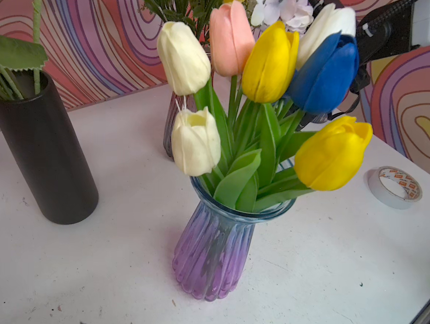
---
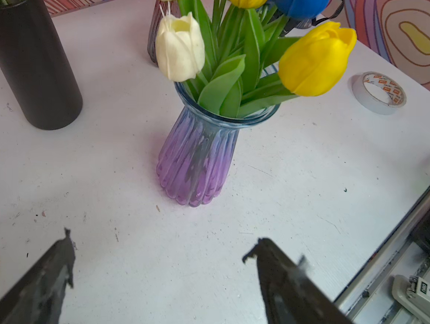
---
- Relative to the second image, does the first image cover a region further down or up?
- Up
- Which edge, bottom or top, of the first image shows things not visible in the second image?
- Top
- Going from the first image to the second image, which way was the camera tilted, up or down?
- Down
